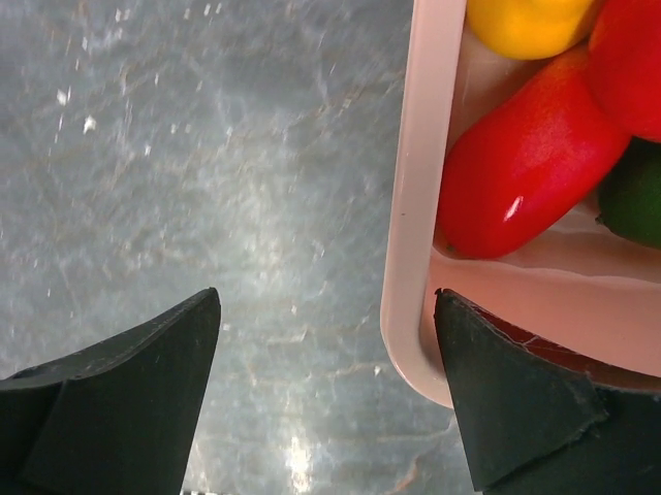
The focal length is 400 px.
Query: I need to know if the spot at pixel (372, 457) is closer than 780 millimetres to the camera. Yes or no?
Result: yes
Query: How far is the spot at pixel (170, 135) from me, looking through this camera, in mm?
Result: 275 millimetres
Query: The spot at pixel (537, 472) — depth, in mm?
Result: 77 millimetres
